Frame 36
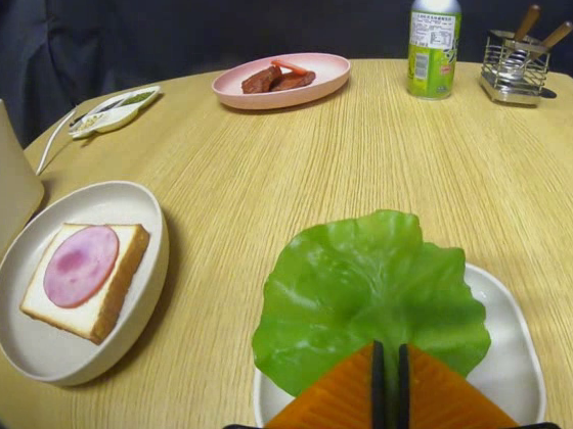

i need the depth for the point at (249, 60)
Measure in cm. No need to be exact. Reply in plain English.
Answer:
That's 71 cm.
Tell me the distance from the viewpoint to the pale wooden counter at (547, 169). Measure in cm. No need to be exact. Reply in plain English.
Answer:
Roughly 24 cm from the viewpoint.
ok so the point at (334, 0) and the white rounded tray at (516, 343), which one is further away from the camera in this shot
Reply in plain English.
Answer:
Farther: the point at (334, 0)
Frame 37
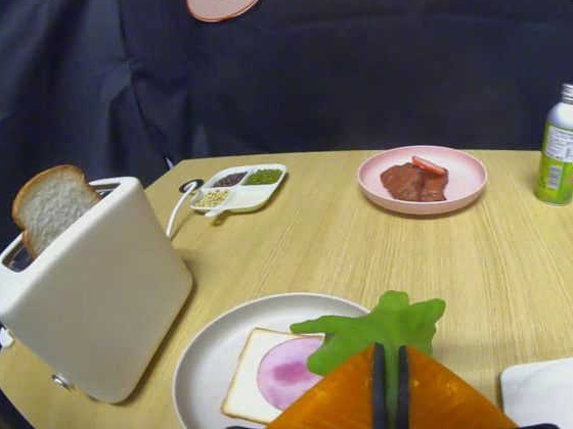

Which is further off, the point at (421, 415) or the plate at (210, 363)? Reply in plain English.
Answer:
The plate at (210, 363) is farther.
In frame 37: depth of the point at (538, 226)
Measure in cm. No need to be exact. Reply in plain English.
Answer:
Roughly 35 cm from the viewpoint.
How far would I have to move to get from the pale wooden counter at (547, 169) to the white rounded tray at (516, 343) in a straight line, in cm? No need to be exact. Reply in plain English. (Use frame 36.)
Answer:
~23 cm
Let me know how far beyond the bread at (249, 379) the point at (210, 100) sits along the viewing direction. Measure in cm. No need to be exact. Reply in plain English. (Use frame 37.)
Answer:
I'd say 67 cm.
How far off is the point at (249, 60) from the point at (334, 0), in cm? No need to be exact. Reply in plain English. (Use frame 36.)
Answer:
I'd say 25 cm.
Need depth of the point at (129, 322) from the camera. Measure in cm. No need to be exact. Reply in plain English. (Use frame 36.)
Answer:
It's 17 cm away.
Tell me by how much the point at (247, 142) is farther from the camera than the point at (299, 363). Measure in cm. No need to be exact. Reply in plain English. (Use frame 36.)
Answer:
Around 24 cm, I think.
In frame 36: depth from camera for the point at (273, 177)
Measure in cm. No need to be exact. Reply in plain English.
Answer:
30 cm.
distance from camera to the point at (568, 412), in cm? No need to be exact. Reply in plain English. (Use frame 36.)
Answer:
9 cm from the camera.
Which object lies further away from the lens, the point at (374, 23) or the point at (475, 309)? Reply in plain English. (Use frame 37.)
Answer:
The point at (374, 23).
